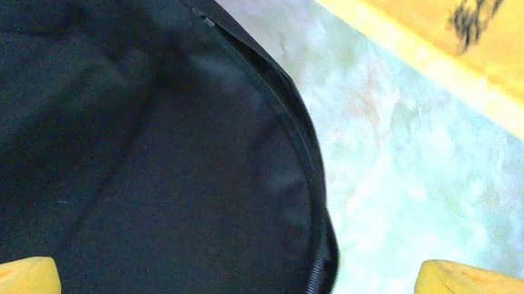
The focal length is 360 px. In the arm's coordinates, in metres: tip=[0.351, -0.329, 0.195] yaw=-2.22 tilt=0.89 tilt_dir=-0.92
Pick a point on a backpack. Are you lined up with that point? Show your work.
Backpack: at (128, 142)
Where the gripper would land, going straight down: (168, 259)
Error right in the image ≈ -0.031 m
Error up in the image ≈ 0.069 m
Image right, in the arm's axes = (cos(yaw), sin(yaw)) = (cos(-2.22), sin(-2.22)) = (-0.605, -0.797)
Image up, in the arm's axes = (-sin(yaw), cos(yaw)) = (0.797, -0.605)
Move = error right × image right + error up × image up = -0.031 × (-0.605, -0.797) + 0.069 × (0.797, -0.605) = (0.074, -0.017) m
Goal = tip + move = (0.351, -0.329) + (0.074, -0.017) = (0.425, -0.346) m
Distance to move = √(0.074² + (-0.017)²) = 0.076 m
Lined up (within 0.02 m)? 0.076 ≥ 0.02, so no
